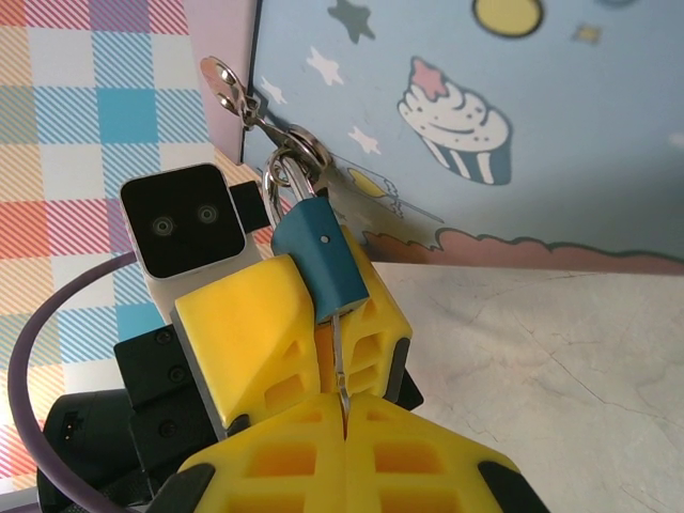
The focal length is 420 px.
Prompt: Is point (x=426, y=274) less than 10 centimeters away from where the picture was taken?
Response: nope

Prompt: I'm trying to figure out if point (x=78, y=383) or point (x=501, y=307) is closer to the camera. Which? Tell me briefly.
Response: point (x=501, y=307)

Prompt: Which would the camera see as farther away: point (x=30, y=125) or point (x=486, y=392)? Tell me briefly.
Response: Point (x=30, y=125), by depth.

